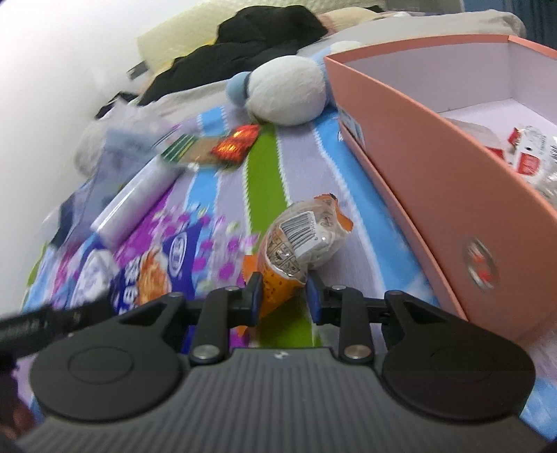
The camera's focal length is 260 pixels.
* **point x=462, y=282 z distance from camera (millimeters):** 104
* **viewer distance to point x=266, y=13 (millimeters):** 680
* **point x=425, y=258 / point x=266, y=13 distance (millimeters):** 904
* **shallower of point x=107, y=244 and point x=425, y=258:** point x=425, y=258
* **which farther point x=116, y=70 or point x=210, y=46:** point x=116, y=70
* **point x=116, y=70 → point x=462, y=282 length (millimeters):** 2282
